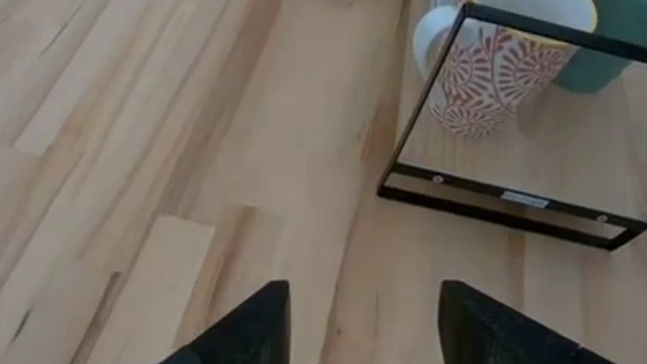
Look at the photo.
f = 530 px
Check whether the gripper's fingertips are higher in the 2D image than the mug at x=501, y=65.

no

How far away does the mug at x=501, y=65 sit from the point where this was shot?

327 millimetres

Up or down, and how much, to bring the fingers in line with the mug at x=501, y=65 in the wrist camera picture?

up by 33 millimetres

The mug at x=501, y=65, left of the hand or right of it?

right

